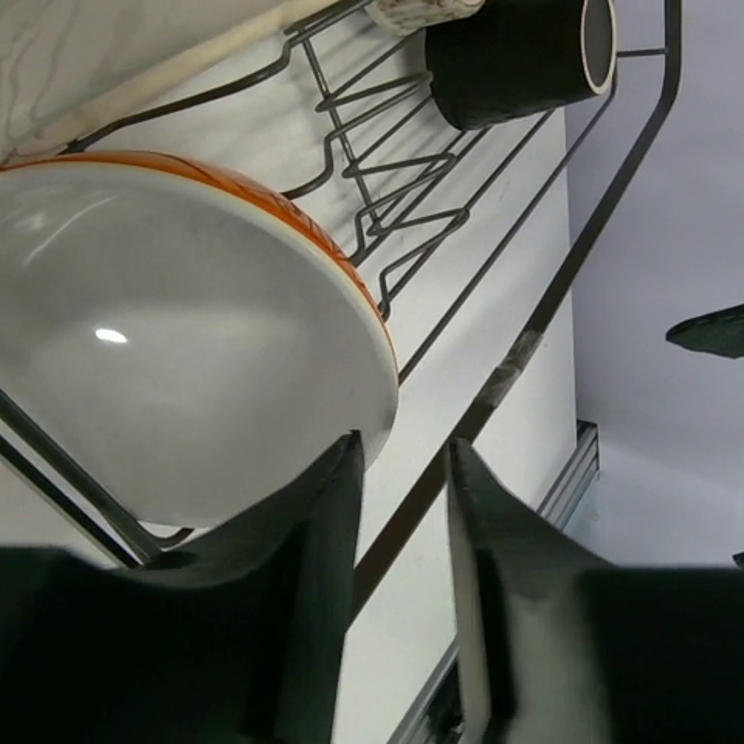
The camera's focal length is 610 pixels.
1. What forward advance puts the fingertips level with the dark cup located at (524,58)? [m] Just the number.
0.217
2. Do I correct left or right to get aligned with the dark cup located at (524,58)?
right
